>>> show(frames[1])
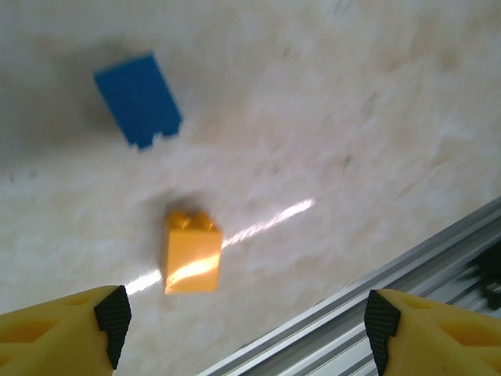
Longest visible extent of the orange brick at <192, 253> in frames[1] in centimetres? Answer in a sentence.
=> A ruler laid along the orange brick at <192, 253> in frames[1] would read about 5.2 centimeters.
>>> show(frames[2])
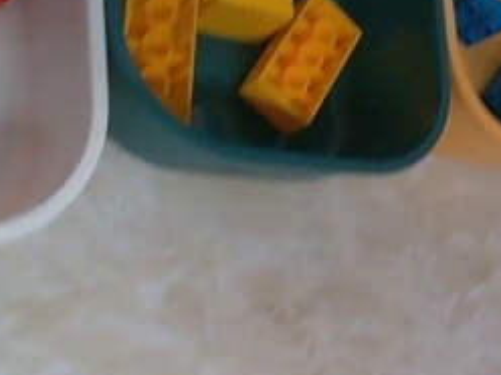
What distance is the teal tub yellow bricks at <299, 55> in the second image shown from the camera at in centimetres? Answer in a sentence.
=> From the lens, the teal tub yellow bricks at <299, 55> in the second image shown is about 37.0 centimeters away.
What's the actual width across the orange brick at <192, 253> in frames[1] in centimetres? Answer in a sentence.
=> Measured across, the orange brick at <192, 253> in frames[1] comes to 3.4 centimeters.
